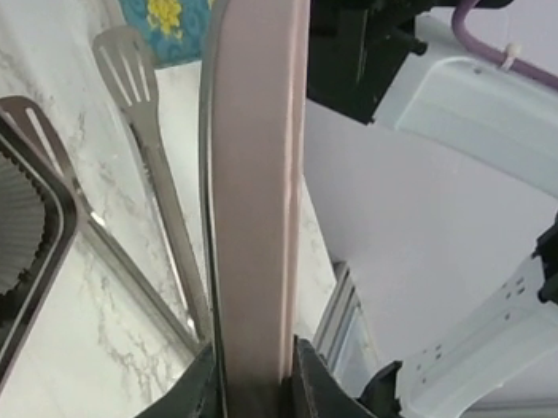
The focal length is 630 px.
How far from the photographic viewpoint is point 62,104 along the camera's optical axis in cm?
41.1

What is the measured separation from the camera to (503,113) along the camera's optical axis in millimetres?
380

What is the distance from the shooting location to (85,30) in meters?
0.448

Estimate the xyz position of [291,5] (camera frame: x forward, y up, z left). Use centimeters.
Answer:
(9.3, 2.9, -0.2)

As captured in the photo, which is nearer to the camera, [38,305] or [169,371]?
[38,305]

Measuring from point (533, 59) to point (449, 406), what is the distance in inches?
16.39

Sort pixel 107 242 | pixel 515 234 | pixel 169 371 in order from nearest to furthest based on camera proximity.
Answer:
1. pixel 107 242
2. pixel 169 371
3. pixel 515 234

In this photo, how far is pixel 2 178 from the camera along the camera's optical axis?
0.310 meters

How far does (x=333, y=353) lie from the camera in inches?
31.58

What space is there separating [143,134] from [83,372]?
0.180 m

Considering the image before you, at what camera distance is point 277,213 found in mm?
99

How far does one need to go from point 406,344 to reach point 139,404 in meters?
0.622

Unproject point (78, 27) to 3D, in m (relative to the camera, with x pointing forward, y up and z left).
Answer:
(0.443, 0.126, 0.140)

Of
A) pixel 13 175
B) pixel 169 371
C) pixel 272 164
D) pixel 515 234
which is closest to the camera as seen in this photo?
pixel 272 164

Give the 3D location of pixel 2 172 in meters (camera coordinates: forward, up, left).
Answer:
(0.308, 0.018, 0.138)

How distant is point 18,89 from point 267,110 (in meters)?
0.326

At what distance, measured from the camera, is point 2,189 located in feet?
1.026

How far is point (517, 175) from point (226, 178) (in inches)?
13.58

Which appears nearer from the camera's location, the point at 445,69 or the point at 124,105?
the point at 445,69

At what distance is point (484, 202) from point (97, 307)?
0.582m

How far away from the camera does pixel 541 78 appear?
38.8cm

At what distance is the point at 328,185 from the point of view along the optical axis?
87.0 centimetres
